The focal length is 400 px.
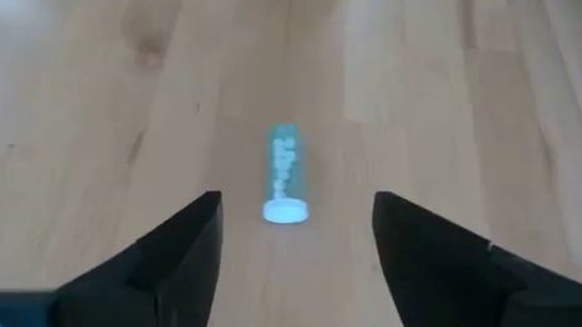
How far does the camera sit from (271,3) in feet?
1.114

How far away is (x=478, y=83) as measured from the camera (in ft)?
1.039

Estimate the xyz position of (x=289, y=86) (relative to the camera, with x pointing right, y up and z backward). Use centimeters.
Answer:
(-0.2, 5.8, -30.2)

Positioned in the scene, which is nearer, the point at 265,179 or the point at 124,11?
the point at 265,179

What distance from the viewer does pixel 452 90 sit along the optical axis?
1.026 ft

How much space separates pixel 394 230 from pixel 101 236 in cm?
20.5

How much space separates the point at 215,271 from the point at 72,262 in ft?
0.589

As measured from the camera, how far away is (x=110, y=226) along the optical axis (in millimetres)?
243

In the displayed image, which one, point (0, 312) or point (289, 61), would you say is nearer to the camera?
point (0, 312)

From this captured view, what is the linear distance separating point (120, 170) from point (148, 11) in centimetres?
14.9

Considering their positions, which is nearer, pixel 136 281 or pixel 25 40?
pixel 136 281

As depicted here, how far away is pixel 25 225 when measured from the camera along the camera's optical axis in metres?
0.239

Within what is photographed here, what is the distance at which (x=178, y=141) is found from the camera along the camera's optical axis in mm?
274

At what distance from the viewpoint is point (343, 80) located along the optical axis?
12.14 inches

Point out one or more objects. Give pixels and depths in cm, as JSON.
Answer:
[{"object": "bottle", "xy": [285, 175], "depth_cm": 25.0}]

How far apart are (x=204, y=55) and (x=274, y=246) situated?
0.160 metres

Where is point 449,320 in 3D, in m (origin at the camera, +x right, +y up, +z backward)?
(0.028, -0.028, -0.076)

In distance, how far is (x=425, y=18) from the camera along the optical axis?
0.345m
